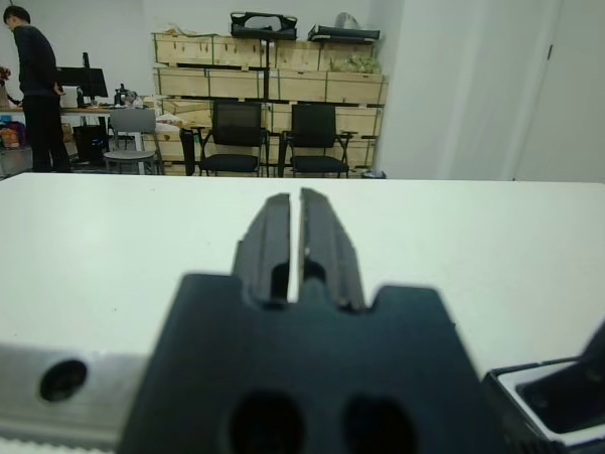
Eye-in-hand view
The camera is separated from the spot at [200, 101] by 2.8 meters.
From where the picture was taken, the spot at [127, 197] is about 0.5 meters away.
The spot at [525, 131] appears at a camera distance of 2.4 meters.
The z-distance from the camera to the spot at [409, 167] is 2.8 meters.
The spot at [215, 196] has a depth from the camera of 0.5 meters.
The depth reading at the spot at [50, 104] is 2.4 meters.
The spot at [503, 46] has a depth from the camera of 2.3 meters.
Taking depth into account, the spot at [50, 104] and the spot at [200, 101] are 1.2 meters apart.
